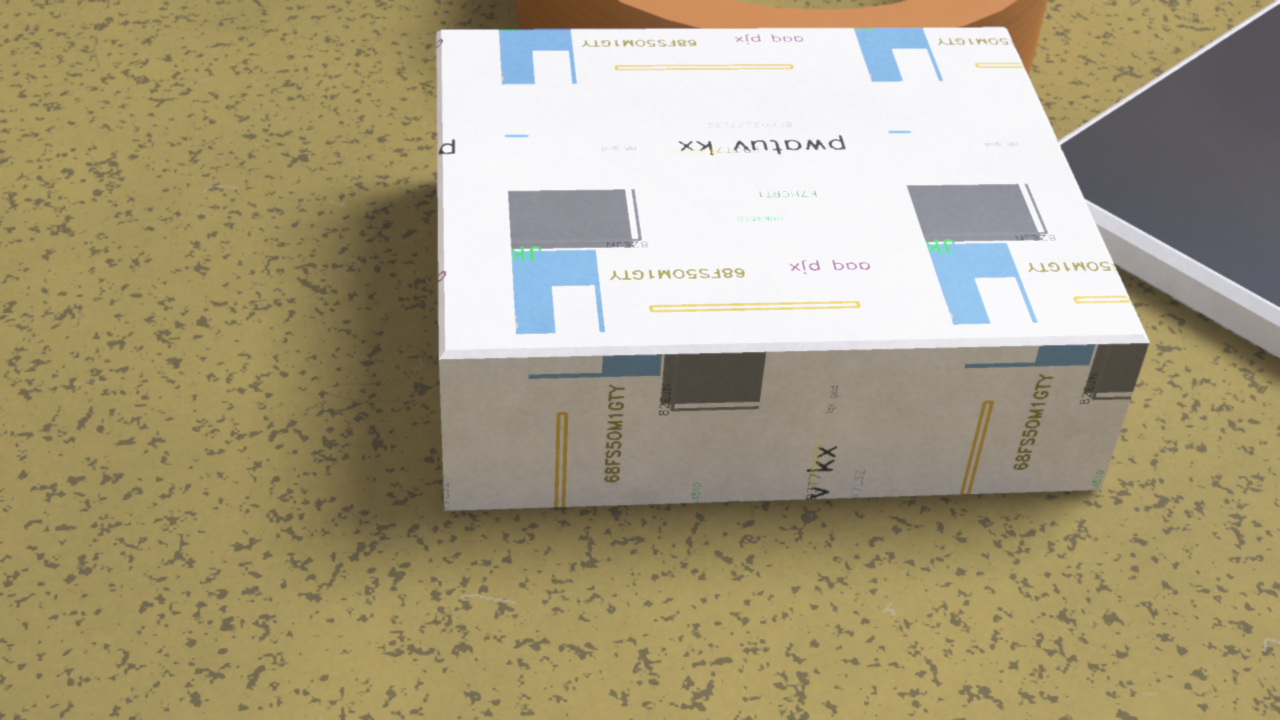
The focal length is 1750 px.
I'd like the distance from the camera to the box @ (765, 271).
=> Approximately 225 millimeters
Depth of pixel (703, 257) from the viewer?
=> Approximately 227 millimeters
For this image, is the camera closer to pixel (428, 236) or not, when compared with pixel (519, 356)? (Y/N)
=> N
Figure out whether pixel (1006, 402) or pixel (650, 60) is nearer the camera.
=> Pixel (1006, 402)
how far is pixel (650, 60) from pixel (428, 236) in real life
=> Approximately 45 millimeters
